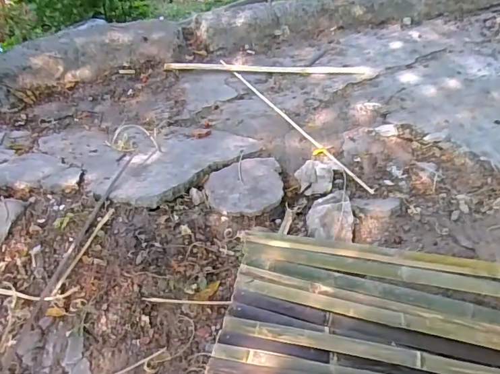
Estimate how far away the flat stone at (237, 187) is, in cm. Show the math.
Endpoints: (203, 186), (283, 186)
True span ~ 20.1 cm
Span in the image = 283 - 203 = 80 px
Focal length ~ 420 px
Depth = focal length * true span / span in the image = 420 * 20.1 / 80 = 105.5 cm
